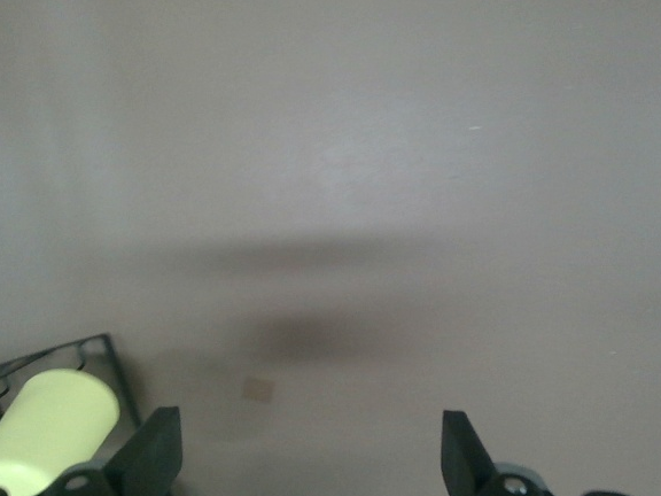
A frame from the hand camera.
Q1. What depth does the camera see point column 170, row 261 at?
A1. Its depth is about 42.4 cm.

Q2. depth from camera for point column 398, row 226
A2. About 41.8 cm.

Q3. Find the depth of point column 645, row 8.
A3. Roughly 39.4 cm from the viewpoint.

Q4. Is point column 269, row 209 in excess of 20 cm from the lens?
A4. yes

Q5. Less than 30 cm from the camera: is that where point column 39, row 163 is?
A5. no

